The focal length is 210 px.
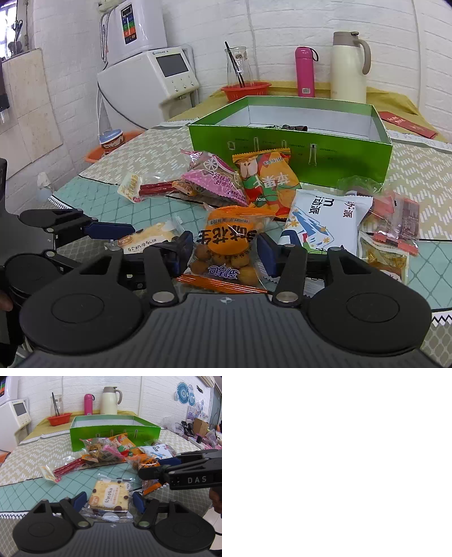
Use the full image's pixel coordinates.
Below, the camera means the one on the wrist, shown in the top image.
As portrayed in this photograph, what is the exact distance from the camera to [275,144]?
0.250 metres

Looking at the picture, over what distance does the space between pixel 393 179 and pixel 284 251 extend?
0.833 feet

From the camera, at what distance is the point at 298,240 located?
0.156 m

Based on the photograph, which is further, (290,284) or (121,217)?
(121,217)

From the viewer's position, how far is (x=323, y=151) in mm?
222

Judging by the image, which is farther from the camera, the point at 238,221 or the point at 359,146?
the point at 359,146

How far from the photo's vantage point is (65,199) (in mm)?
326

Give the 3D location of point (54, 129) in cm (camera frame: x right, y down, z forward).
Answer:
(-83.1, -26.2, 73.7)

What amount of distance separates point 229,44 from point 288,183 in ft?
2.530

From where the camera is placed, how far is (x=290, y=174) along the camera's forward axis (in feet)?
0.773

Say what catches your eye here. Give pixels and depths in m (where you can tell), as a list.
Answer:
- white-blue packet (319, 217): 0.164 m
- open green box (291, 146): 0.241 m
- dark wrapper (288, 127)
- orange-green packet (268, 180): 0.239 m
- pink triangular packet (214, 180): 0.225 m

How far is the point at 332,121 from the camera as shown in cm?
37.7

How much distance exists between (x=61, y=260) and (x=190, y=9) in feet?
3.341

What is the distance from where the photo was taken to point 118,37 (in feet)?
2.202

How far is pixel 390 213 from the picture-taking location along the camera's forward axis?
16.8 centimetres

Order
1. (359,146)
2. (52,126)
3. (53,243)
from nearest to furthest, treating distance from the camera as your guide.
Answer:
1. (53,243)
2. (359,146)
3. (52,126)

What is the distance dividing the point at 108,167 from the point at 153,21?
2.232 ft

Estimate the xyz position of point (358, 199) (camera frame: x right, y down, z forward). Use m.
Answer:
(0.119, 0.013, 0.165)
